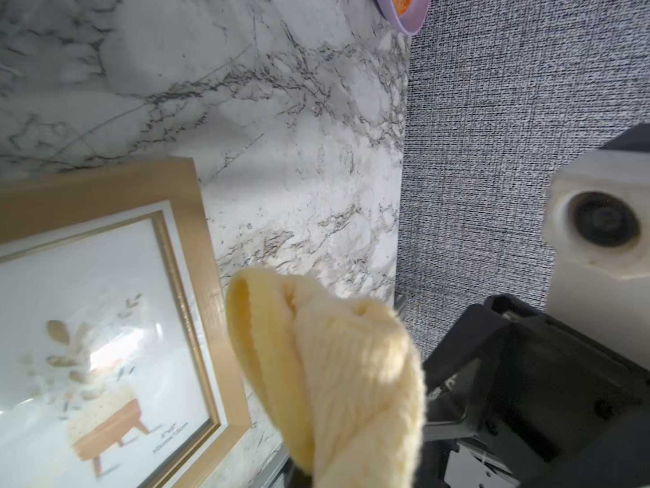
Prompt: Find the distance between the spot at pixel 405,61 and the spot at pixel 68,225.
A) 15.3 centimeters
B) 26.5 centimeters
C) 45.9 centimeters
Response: C)

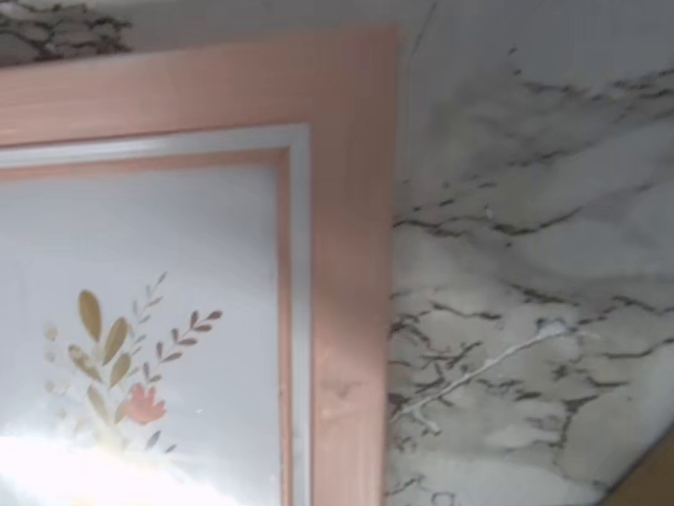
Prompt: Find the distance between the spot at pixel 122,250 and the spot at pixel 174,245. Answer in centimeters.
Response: 1.3 centimeters

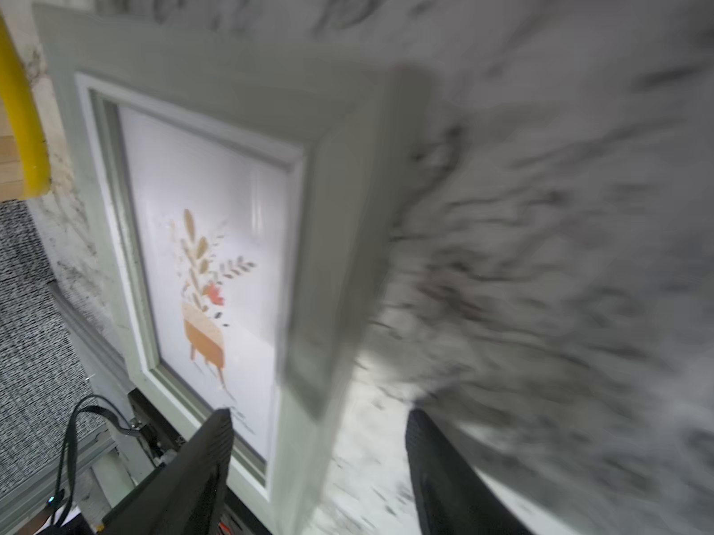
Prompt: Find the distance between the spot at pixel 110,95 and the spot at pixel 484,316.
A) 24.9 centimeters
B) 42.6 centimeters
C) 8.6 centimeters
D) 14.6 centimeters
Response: D)

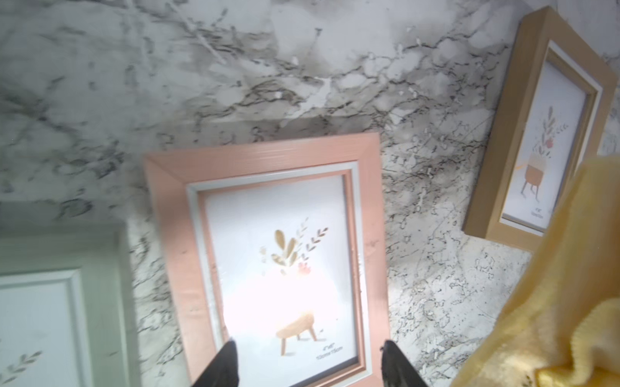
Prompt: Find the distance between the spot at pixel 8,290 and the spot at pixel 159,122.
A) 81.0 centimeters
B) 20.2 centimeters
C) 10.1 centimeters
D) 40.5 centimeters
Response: C)

